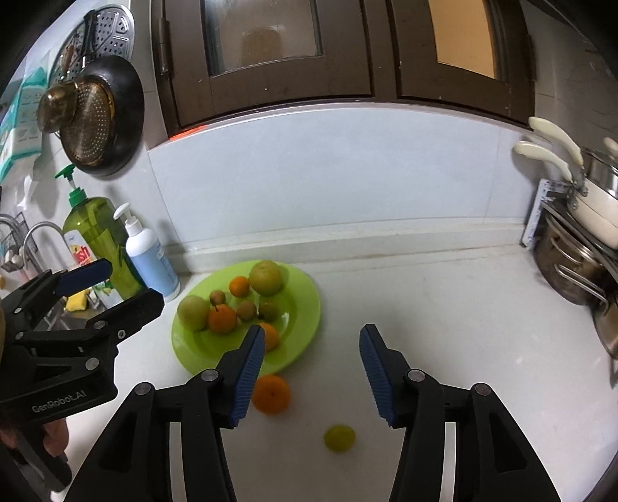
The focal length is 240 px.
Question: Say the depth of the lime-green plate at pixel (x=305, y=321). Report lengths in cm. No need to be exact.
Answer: 30 centimeters

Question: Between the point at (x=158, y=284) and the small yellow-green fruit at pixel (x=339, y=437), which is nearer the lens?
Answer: The small yellow-green fruit at pixel (x=339, y=437)

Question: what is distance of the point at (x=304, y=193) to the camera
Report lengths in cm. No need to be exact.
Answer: 35 centimeters

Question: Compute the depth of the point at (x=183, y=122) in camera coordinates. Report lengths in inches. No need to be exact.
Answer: 13 inches

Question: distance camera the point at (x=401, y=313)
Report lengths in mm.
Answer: 306 millimeters

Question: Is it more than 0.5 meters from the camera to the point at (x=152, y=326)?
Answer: No

